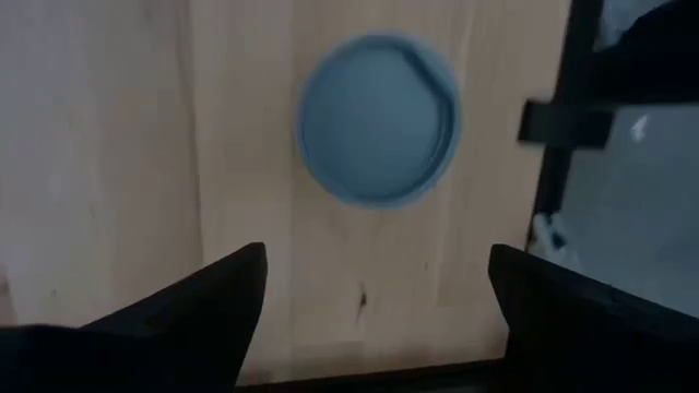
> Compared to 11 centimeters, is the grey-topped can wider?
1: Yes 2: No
2
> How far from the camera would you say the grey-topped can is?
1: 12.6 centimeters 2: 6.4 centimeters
1
